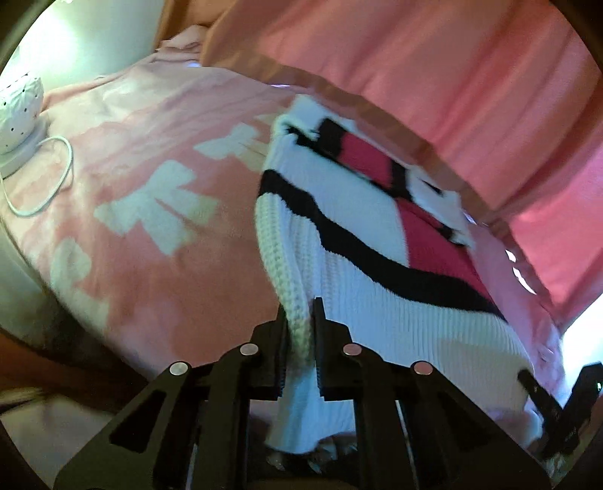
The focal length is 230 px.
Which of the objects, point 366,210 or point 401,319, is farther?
point 366,210

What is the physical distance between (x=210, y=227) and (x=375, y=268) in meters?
0.182

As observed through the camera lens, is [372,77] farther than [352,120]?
No

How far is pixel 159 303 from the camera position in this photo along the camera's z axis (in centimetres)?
16.2

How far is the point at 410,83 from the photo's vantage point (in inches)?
15.60

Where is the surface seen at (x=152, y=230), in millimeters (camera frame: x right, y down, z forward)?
(-143, -16, 189)

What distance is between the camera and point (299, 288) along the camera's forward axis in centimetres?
11.5

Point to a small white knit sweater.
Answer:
(361,286)

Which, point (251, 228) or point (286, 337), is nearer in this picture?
point (286, 337)

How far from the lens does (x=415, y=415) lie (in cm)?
5.3

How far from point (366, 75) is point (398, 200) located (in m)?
0.317

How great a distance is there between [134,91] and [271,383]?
495 millimetres

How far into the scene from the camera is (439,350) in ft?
0.716

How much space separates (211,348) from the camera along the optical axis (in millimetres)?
162

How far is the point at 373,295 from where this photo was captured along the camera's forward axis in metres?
0.228

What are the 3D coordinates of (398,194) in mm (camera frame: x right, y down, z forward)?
(173, -94, 386)

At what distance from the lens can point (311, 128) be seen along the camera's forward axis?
37.3 centimetres

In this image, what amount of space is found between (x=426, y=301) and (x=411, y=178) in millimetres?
318

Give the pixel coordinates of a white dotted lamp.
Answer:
(16, 109)

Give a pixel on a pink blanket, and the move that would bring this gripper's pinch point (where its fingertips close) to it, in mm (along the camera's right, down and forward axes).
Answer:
(150, 158), offset (-185, -143, 96)

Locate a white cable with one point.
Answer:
(70, 154)
